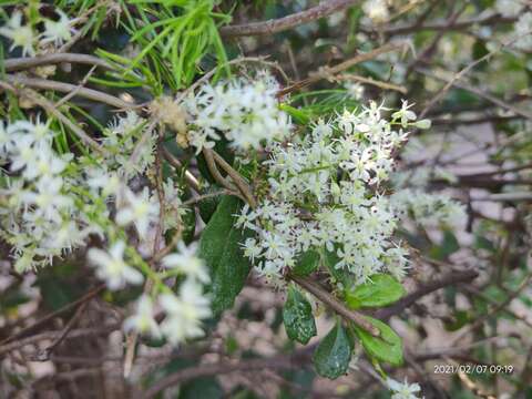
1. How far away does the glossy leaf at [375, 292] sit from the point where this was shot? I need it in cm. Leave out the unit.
32.4
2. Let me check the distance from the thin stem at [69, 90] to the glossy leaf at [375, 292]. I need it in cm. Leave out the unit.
11.3
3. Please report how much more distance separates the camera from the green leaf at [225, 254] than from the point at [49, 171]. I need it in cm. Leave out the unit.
5.7
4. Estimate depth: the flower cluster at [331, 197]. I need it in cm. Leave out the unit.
32.5
